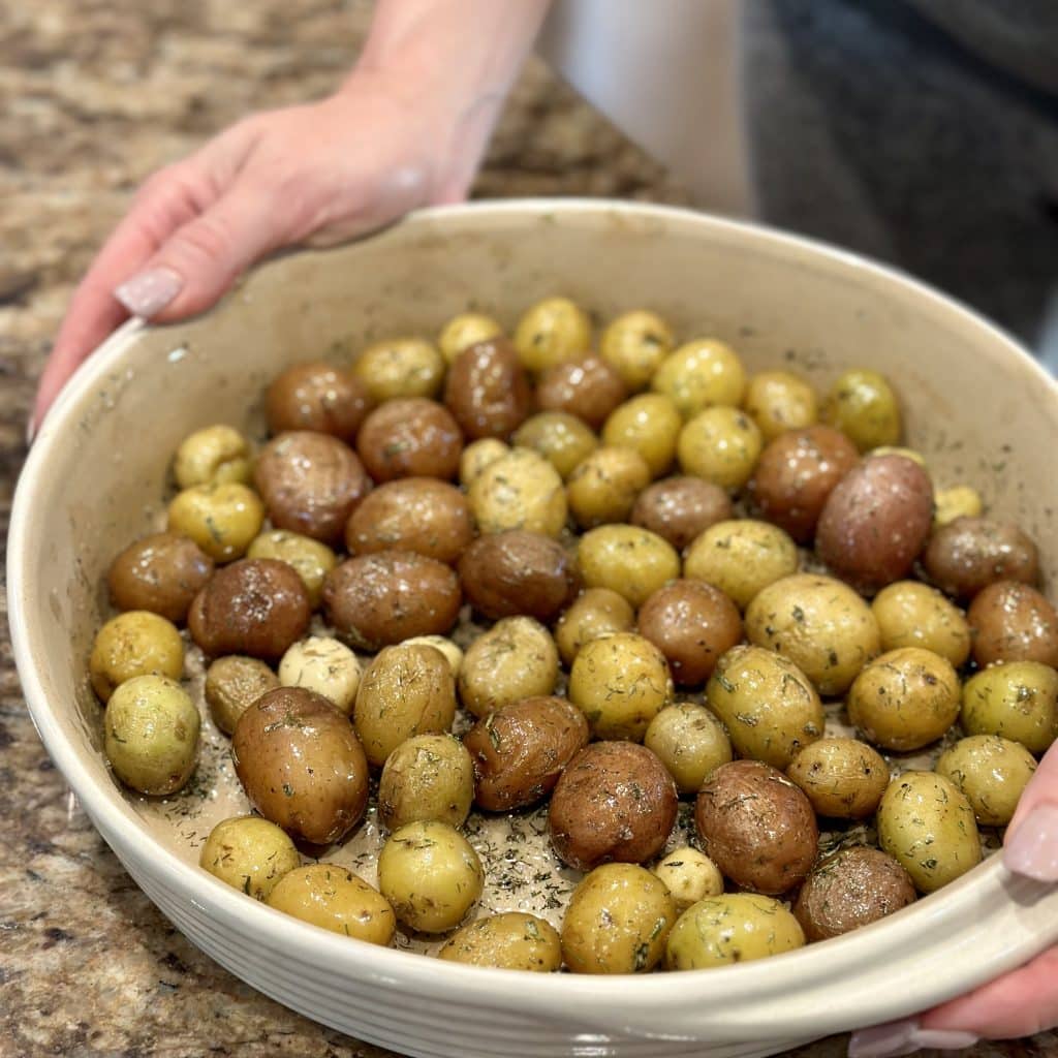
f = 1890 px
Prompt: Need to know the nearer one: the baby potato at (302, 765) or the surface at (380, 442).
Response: the baby potato at (302, 765)

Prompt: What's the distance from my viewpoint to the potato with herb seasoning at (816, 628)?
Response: 0.576 meters

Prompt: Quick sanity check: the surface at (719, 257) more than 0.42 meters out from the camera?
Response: yep

